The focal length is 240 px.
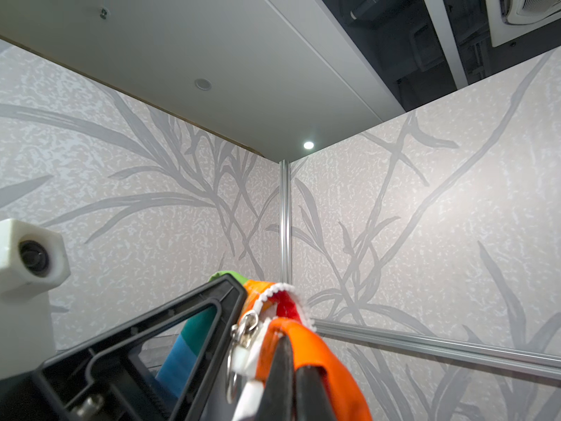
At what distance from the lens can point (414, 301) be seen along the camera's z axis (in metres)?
0.567

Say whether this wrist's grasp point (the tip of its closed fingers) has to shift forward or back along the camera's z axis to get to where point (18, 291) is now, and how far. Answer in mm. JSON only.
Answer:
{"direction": "forward", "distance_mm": 23}

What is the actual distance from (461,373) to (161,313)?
0.636 m

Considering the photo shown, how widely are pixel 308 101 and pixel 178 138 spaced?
1862mm

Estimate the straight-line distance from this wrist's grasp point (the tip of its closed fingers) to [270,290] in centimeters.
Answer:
3.2

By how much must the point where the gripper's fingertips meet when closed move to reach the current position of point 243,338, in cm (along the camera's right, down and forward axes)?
(-2.1, 0.6, 1.9)

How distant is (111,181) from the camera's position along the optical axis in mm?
555

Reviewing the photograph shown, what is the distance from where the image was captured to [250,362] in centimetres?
10.5

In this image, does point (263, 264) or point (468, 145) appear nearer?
point (468, 145)

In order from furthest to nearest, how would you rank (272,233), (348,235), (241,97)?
(241,97), (272,233), (348,235)

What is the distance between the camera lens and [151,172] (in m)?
0.617

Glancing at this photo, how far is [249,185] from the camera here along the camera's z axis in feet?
2.721

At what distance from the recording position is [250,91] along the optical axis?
7.155 feet

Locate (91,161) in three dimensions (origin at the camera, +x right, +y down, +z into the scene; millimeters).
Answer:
(-410, -99, 535)

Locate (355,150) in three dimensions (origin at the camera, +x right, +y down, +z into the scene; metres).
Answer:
(0.239, -0.178, 0.749)

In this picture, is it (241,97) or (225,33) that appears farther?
(241,97)

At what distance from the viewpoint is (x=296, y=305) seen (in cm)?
12.5

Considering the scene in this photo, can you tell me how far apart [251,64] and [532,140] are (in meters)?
1.864

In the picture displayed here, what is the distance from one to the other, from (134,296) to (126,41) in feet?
6.337

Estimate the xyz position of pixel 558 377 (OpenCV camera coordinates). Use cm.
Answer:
(45.9, 25.8, 36.9)

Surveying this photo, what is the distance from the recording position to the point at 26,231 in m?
0.125

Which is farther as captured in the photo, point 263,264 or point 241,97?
point 241,97

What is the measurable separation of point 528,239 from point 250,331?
60.1cm

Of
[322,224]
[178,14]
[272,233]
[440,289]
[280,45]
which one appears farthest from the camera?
[280,45]

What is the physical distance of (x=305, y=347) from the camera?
8.1cm

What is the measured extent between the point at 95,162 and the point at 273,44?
1594mm

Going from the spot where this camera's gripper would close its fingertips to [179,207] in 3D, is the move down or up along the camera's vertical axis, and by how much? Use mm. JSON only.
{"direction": "up", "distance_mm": 58}
